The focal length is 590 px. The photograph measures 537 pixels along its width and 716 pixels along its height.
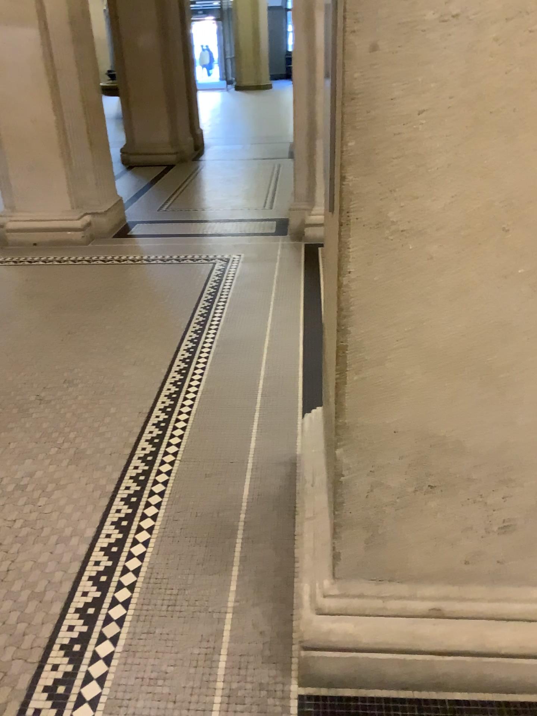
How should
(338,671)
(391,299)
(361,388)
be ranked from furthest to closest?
(338,671) → (361,388) → (391,299)

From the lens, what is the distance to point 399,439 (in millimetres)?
1316

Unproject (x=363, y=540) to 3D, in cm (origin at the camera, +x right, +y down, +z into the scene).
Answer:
(24, 47, 146)

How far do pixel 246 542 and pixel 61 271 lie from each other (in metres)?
3.34

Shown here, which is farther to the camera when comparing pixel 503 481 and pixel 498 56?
pixel 503 481

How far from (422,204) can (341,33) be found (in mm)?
324

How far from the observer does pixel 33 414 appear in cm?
281

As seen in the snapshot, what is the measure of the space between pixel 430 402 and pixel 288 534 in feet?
3.26

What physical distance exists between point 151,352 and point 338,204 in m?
2.40

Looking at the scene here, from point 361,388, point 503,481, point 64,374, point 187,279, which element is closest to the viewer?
point 361,388

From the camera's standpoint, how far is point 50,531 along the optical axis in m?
2.10

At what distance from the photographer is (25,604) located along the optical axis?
1822 millimetres

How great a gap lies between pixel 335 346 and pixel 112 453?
5.16 feet

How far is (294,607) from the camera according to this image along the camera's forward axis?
1.68 m

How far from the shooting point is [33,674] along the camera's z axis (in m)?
1.62

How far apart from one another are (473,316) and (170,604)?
127cm

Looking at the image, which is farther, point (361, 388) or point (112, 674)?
point (112, 674)

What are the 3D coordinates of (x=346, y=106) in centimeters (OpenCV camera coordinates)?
(14, -42, 103)

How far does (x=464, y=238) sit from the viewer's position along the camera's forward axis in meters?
1.11

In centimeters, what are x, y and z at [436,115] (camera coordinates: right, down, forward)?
(29, -40, 101)

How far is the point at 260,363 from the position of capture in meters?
3.20

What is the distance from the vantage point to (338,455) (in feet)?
4.44

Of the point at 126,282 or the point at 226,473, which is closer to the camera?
the point at 226,473
